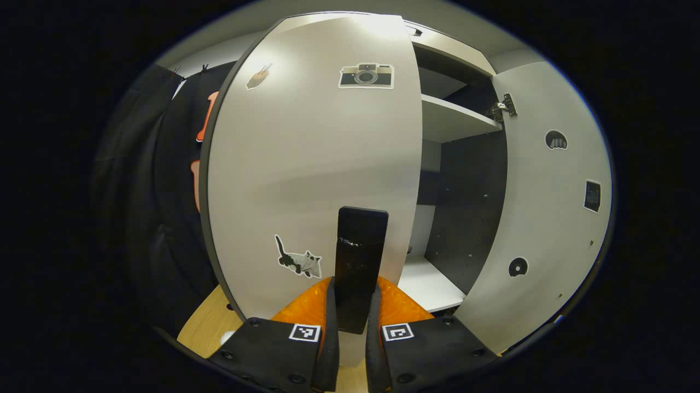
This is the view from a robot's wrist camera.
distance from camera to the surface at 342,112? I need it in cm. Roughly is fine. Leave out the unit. 14
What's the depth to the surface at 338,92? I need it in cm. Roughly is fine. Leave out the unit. 13
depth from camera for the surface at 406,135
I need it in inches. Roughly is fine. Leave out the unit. 6
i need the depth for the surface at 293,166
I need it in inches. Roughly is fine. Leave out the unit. 6
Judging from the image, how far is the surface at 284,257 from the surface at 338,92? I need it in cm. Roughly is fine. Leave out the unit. 19
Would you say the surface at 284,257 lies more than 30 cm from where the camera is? no
